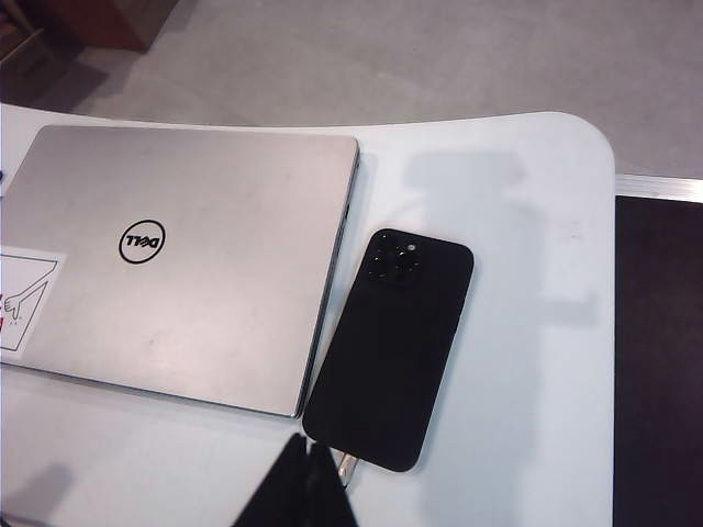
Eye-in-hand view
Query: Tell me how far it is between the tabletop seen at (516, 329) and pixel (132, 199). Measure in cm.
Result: 33.1 centimeters
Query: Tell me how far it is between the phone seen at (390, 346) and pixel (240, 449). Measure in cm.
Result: 12.5 centimeters
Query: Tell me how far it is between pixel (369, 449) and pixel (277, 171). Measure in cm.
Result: 22.9 centimeters
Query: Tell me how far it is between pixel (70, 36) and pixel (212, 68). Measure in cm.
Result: 56.0 centimeters
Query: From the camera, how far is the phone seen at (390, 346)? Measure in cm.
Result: 33.9 centimeters
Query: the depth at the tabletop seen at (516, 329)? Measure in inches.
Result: 13.5 inches
